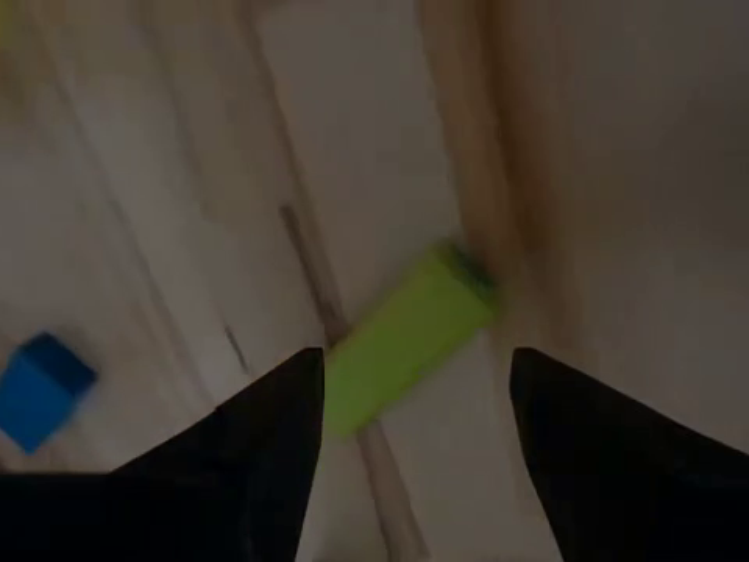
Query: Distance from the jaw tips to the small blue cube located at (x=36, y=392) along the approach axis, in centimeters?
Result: 8.0 cm.
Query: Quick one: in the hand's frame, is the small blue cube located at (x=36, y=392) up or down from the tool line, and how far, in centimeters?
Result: Down by 5.5 cm.
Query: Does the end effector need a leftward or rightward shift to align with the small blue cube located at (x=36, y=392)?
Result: Left.
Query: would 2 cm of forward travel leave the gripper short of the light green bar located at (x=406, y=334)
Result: Yes.
